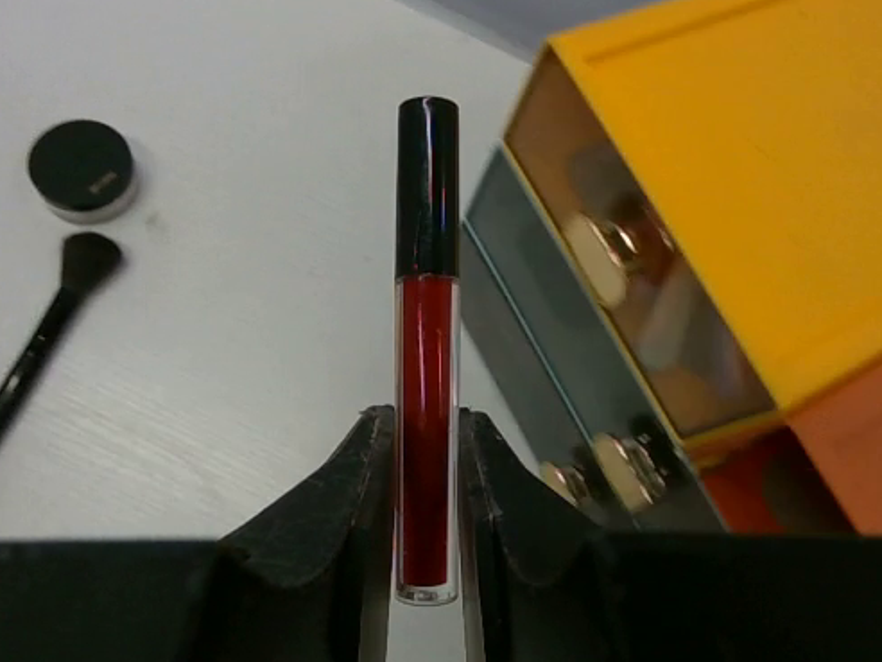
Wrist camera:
**For the log: distance between the small angled brush near (x=92, y=257) and the round black-lidded jar near (x=79, y=164) in mm?**
60

**Please work out how wide the round black-lidded jar near (x=79, y=164) is. Report lengths in mm.**
59

